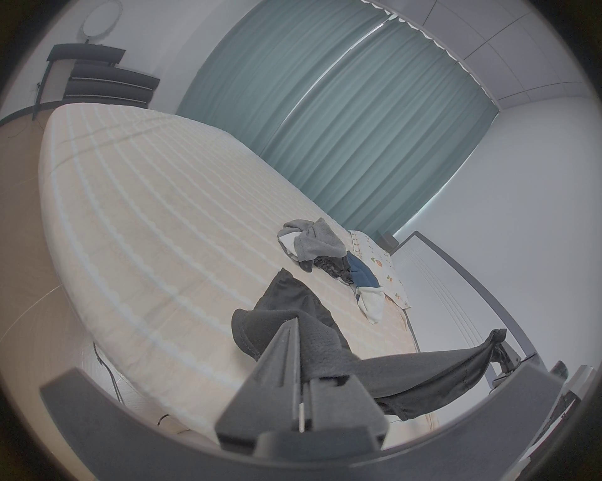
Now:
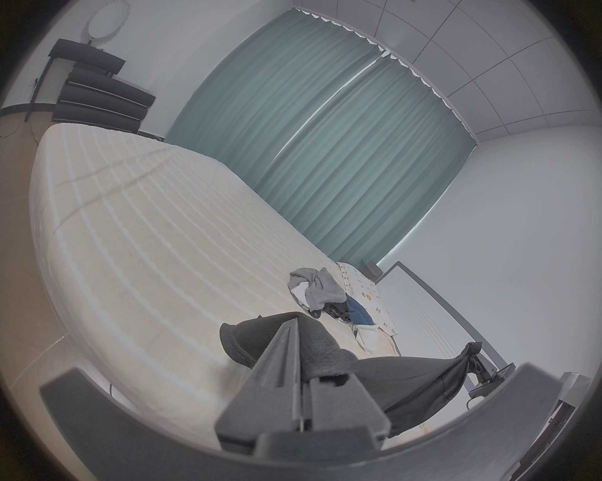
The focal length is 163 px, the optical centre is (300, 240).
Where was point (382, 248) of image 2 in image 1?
[399, 218]
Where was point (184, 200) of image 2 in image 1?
[175, 152]
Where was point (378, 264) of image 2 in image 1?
[395, 235]
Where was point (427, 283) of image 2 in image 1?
[447, 253]
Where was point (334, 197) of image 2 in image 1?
[345, 162]
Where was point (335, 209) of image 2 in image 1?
[347, 175]
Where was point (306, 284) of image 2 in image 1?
[298, 233]
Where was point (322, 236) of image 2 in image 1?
[333, 203]
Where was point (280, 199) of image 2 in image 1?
[289, 166]
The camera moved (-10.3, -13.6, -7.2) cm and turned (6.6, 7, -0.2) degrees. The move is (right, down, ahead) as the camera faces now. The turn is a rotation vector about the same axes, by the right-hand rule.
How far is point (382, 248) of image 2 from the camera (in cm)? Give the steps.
Same point in image 1: (399, 218)
Lens distortion: too large to triangulate
Estimated depth ≈ 180.4 cm
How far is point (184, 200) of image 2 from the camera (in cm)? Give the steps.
Same point in image 1: (175, 152)
Lens distortion: too large to triangulate
Estimated depth ≈ 53.3 cm
